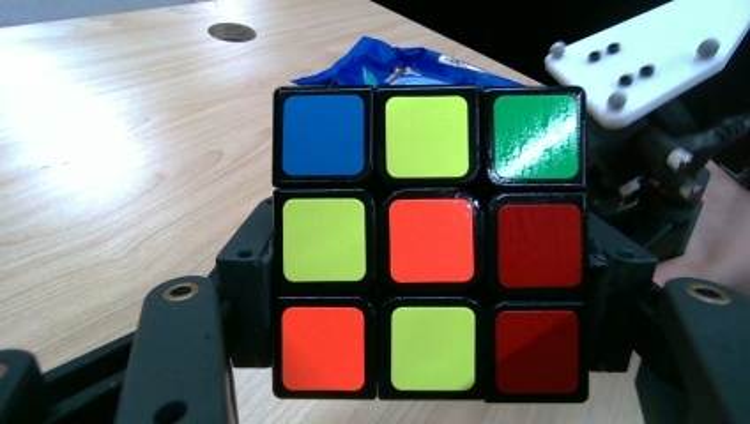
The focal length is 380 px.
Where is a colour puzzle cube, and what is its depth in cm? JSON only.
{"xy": [430, 287], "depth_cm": 7.5}
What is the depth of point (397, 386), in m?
0.074
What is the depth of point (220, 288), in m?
0.075
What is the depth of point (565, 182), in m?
0.074
